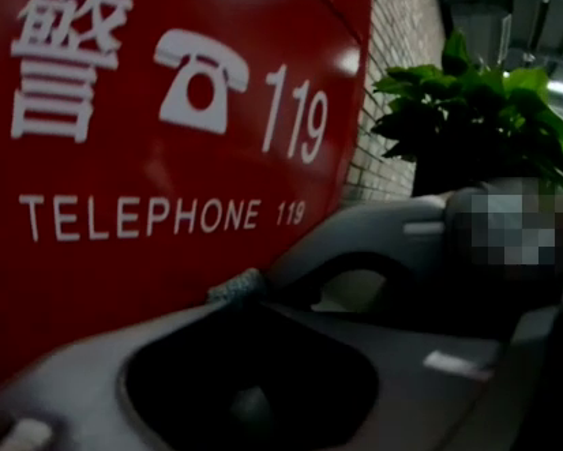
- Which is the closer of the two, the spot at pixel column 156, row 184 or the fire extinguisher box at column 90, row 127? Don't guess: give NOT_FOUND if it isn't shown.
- The fire extinguisher box at column 90, row 127
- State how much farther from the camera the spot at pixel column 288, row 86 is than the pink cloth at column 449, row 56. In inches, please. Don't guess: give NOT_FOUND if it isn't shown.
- NOT_FOUND
